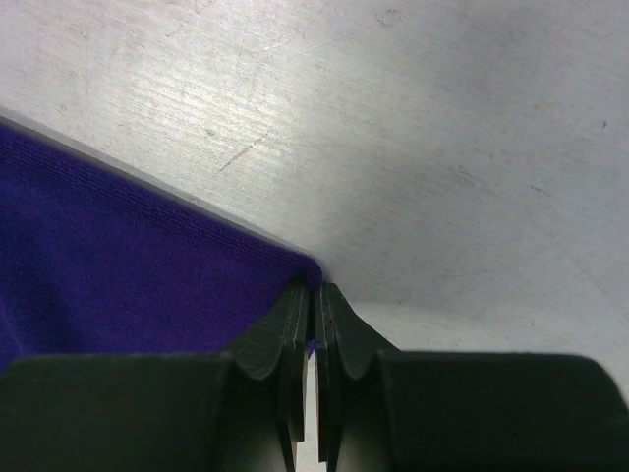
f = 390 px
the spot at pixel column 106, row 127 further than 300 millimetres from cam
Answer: No
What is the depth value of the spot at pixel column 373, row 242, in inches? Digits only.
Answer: 5.4
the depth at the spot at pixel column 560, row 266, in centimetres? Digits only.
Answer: 13.4
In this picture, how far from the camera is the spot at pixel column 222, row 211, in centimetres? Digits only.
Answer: 13.7
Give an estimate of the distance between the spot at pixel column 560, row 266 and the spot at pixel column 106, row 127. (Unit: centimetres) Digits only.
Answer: 16.1
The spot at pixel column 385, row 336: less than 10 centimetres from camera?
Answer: No
